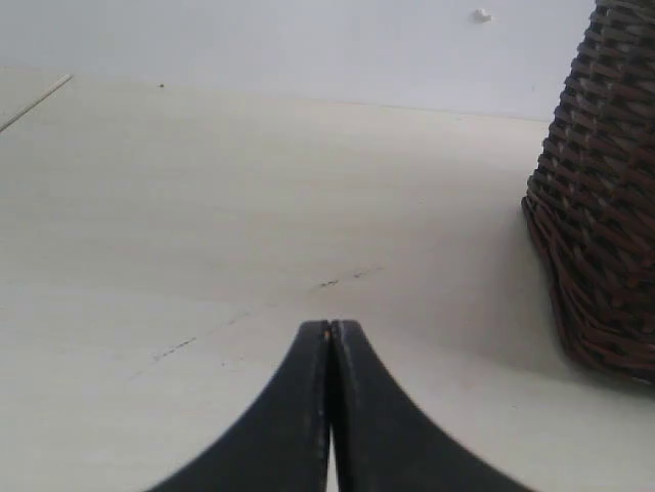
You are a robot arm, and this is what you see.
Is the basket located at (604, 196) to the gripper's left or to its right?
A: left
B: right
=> B
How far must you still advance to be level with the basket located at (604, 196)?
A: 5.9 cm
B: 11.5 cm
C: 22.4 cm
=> C
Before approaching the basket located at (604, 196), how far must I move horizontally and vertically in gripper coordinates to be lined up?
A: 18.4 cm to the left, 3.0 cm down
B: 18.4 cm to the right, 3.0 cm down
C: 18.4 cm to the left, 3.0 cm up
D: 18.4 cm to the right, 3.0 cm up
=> B
